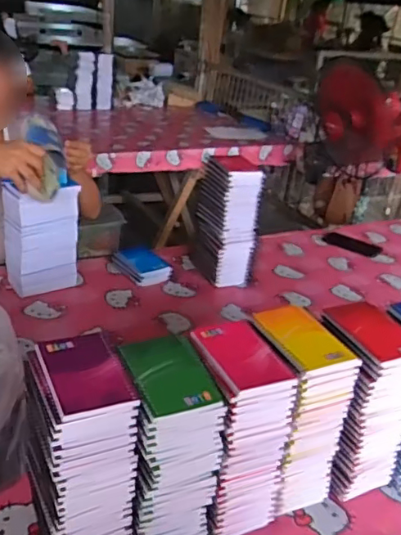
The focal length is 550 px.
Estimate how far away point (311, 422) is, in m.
0.723
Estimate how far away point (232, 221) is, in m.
1.278
